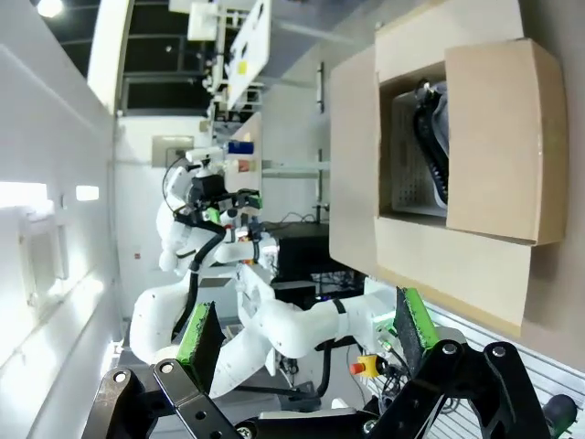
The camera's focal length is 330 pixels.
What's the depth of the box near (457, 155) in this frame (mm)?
424mm
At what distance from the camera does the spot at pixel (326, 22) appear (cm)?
262.1cm
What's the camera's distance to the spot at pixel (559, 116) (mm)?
312mm
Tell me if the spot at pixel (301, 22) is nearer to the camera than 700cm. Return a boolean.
True
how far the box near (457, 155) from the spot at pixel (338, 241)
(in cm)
60.1cm
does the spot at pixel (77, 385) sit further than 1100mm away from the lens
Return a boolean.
True
